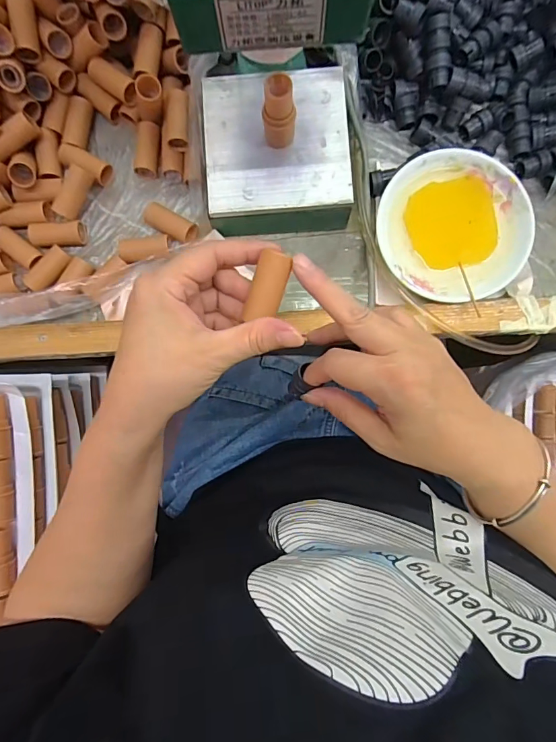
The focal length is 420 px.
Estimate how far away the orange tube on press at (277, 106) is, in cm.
32.7
